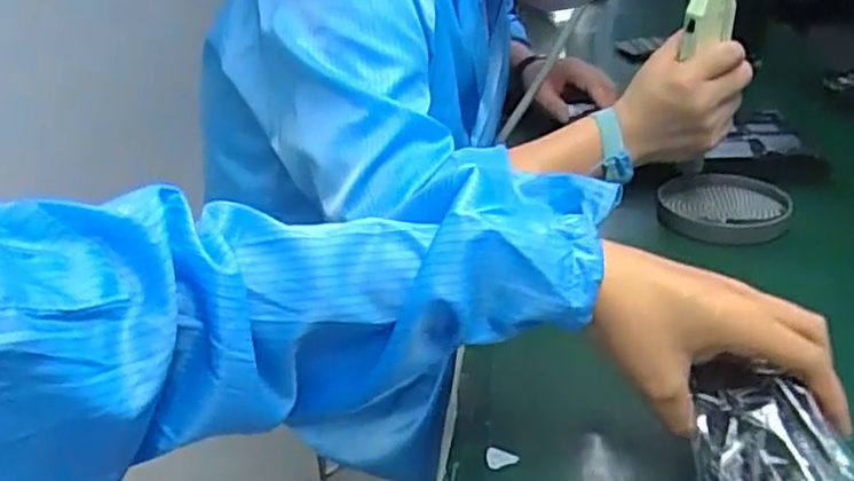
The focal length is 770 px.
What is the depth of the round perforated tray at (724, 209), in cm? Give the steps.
Edge pixels: (657, 203), (792, 213)
Real size: about 12.6 cm
Size in the image = sqrt((792 - 657)^2 + (213 - 203)^2) = 135 px
Depth = focal length * real size / size in the image = 770 * 12.6 / 135 = 71.9 cm
